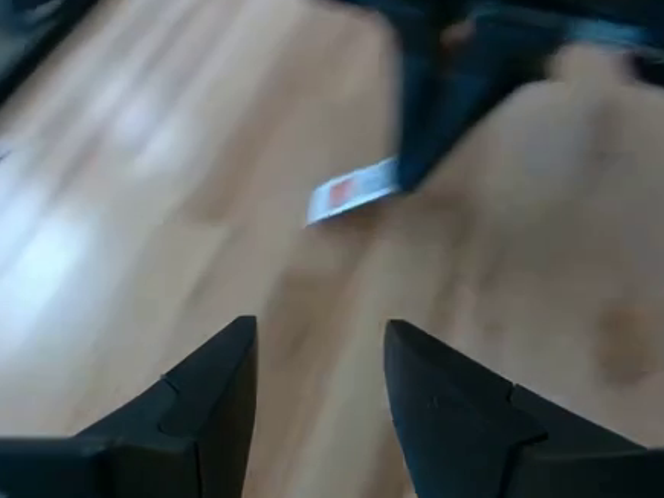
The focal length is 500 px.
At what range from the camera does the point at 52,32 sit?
454 mm

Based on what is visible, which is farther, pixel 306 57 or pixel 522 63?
pixel 306 57

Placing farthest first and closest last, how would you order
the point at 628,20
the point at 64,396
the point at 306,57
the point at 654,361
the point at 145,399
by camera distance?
the point at 306,57 > the point at 64,396 > the point at 654,361 > the point at 628,20 > the point at 145,399

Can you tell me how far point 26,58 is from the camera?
0.433 meters

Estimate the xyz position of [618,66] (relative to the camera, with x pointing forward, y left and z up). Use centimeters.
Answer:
(29.5, -16.1, 10.3)

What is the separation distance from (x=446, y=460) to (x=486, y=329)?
0.147 metres

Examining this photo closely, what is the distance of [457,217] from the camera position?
0.254m

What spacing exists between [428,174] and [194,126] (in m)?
0.192

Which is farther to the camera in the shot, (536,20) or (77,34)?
(77,34)

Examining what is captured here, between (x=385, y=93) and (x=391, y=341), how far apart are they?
0.817 feet

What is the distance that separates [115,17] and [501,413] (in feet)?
1.740

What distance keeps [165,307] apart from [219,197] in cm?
7.7

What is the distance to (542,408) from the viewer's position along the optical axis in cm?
7.0

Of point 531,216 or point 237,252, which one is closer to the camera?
point 531,216

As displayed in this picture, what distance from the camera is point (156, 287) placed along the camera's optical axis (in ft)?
0.867

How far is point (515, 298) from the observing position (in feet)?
0.734

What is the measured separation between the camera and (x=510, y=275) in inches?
9.08

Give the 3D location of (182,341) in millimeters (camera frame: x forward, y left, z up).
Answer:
(241, 75, -46)

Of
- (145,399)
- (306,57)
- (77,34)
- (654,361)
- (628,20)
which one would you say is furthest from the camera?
(77,34)

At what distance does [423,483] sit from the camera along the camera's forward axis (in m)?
0.087

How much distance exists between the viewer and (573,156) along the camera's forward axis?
0.263 metres

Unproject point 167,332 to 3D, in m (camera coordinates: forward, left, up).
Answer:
(0.246, 0.085, -0.043)

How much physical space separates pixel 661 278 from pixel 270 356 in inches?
6.67
